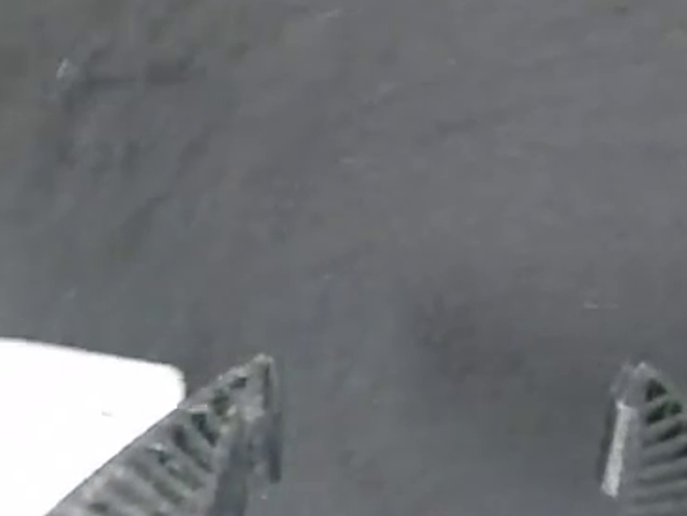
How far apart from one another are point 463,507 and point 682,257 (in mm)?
62

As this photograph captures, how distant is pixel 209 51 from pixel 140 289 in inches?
1.88

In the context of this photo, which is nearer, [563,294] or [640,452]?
[640,452]

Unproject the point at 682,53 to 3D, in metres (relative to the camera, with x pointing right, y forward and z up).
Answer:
(0.063, 0.161, 0.038)

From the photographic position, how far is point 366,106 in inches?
6.46

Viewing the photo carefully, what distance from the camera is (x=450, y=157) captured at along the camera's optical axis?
0.533ft

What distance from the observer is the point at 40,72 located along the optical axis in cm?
16.9

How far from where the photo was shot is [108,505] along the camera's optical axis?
0.095 m

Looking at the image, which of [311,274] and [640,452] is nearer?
[640,452]

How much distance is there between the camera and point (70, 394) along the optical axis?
0.529 feet

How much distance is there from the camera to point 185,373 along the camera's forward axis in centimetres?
16.4

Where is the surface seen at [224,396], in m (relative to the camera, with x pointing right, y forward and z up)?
(-0.016, 0.115, -0.019)

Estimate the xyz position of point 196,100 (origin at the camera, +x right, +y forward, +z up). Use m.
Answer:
(-0.028, 0.166, 0.030)

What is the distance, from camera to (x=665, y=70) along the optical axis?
0.161m

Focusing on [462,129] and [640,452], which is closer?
[640,452]

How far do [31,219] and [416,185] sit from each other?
75mm

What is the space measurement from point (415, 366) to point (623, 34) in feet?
0.241

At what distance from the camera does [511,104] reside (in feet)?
0.532

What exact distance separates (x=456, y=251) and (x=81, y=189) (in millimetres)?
73

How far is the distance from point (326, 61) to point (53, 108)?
0.177 feet

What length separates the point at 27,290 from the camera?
167mm
